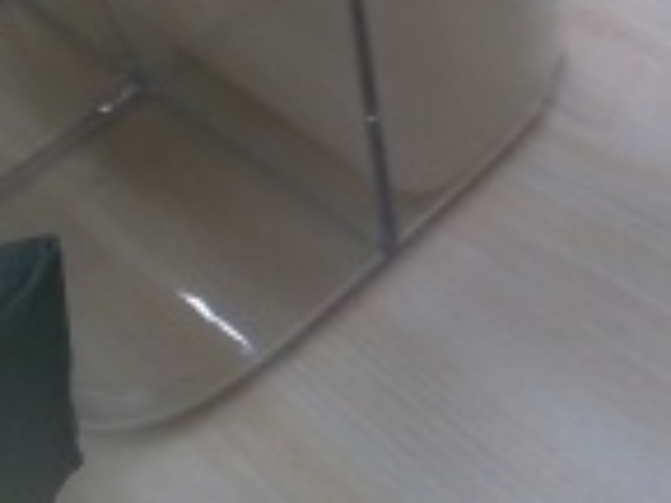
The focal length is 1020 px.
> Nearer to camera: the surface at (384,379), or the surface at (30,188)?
The surface at (384,379) is closer to the camera.
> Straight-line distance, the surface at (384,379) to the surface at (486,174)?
Approximately 5.5cm.
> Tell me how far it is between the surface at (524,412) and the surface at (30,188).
They're about 12.7cm apart.
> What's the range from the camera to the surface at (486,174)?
I'd estimate 22.0cm.
